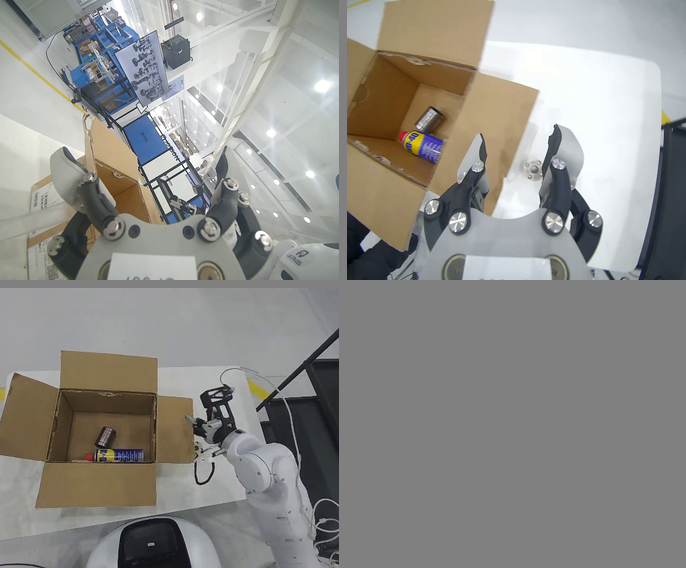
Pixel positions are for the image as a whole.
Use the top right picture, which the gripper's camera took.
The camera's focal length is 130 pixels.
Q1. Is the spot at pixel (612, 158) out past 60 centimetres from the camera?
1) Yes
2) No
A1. 2)

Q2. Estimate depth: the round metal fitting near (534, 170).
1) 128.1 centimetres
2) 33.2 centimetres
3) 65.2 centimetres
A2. 2)

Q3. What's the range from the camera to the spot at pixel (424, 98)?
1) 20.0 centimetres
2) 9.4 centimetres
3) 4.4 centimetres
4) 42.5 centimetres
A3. 4)

